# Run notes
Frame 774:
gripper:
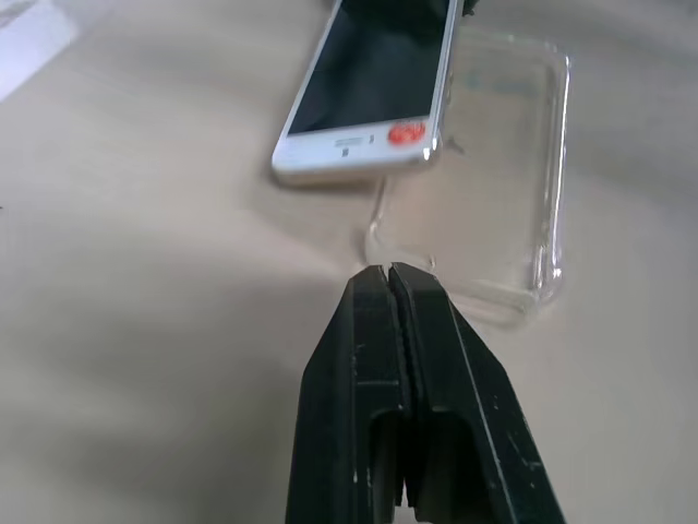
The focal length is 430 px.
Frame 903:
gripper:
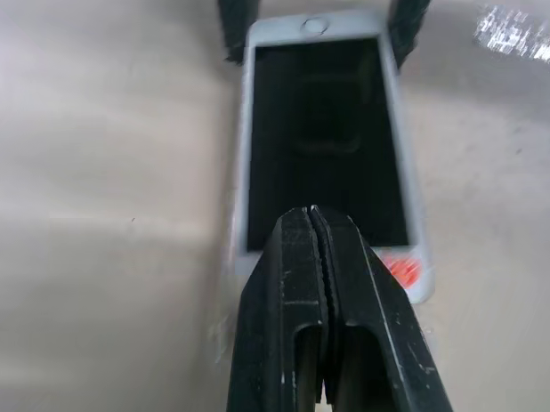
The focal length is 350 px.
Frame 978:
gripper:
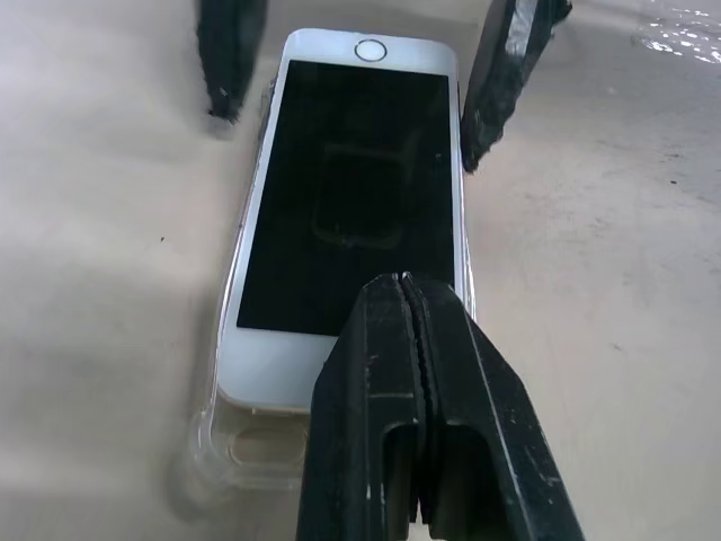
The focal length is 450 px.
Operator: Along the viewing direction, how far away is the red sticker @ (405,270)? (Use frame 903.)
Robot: roughly 10.1 centimeters
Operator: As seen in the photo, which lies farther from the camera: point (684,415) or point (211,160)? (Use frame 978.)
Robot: point (211,160)
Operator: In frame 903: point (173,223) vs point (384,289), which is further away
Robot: point (173,223)
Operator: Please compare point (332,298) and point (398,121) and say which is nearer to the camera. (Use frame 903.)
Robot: point (332,298)
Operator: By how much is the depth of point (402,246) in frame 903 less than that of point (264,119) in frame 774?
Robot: 5.3 centimeters
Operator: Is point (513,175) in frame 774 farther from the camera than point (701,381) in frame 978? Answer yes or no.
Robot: yes
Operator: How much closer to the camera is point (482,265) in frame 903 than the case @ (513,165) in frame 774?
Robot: 3.3 centimeters
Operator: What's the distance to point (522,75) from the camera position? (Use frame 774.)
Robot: roughly 17.5 centimeters
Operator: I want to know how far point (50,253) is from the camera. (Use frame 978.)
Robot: roughly 11.0 centimeters
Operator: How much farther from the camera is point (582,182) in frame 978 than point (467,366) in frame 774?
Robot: 7.3 centimeters
